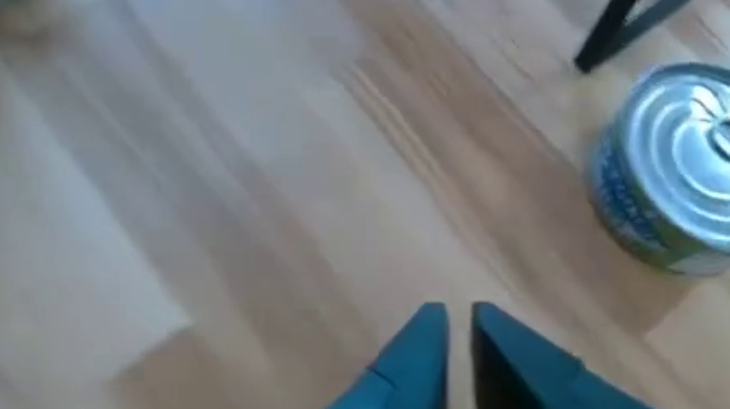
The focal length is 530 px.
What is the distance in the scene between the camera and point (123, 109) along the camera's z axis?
22.5 cm

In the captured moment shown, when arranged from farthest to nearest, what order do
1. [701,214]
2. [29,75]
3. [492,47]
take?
[492,47] > [29,75] > [701,214]

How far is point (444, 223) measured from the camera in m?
0.214

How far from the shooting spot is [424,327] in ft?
0.295

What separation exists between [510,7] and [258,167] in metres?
0.150

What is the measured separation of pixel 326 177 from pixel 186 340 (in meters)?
0.081

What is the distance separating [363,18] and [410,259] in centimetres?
12.0

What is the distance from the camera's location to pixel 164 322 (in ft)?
0.630

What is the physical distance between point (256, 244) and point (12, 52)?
130mm

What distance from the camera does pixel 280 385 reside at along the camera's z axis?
186 millimetres

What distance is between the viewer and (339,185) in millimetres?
218

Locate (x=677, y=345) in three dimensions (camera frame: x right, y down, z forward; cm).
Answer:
(12.7, 5.7, 19.9)

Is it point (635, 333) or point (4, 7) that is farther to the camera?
point (4, 7)

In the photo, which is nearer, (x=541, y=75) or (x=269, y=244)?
(x=269, y=244)

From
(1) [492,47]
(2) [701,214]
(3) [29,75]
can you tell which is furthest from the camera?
(1) [492,47]

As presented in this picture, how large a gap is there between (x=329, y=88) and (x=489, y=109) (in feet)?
0.237

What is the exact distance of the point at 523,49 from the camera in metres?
0.253

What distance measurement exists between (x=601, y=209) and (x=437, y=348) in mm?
162

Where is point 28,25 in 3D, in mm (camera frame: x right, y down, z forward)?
(-139, -74, 238)

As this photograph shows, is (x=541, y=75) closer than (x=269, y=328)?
No

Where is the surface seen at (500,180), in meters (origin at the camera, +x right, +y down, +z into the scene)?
(0.059, -0.010, 0.224)

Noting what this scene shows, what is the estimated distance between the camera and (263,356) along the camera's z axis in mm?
189

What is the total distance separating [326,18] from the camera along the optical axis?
0.825ft
